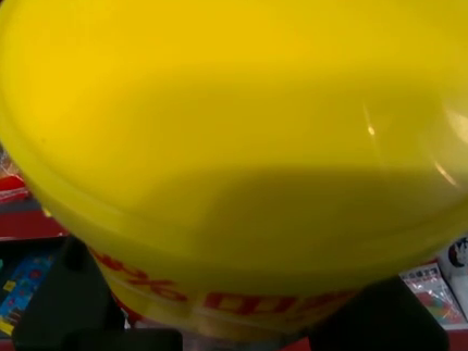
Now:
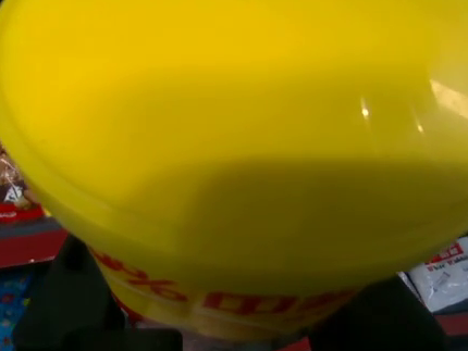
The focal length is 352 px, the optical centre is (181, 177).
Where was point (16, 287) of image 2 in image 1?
[44, 264]
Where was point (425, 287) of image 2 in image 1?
[467, 299]
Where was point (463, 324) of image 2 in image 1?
out of view
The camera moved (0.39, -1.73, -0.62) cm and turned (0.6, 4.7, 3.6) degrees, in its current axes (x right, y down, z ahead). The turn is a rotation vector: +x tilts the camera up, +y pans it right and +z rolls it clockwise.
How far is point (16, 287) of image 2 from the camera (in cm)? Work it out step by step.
Same point in image 1: (44, 264)
Lens distortion: small
Corrected for the turn = (44, 264) rotated by (-0.6, -4.7, -3.6) degrees = (15, 281)
Shift in y = 281 - 287 = -6 px, too small to triangulate
Depth ≈ 82.3 cm
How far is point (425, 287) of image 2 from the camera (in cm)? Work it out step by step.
Same point in image 1: (467, 299)
Lens distortion: small
Corrected for the turn = (467, 299) rotated by (-0.6, -4.7, -3.6) degrees = (429, 279)
Shift in y = 279 - 287 = -8 px, too small to triangulate
Depth ≈ 66.5 cm
